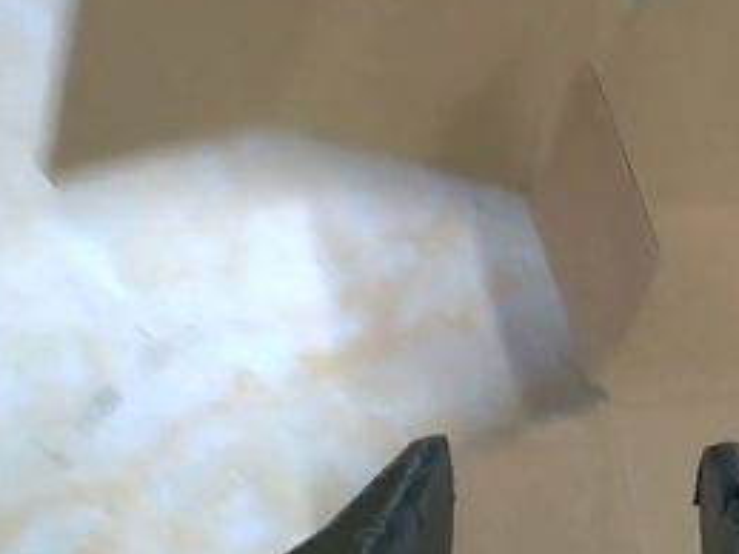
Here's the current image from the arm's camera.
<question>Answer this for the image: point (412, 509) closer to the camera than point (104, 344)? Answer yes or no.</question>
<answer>Yes</answer>
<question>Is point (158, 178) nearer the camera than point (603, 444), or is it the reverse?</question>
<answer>Point (603, 444)</answer>
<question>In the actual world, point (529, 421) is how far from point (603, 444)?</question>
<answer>43 millimetres</answer>
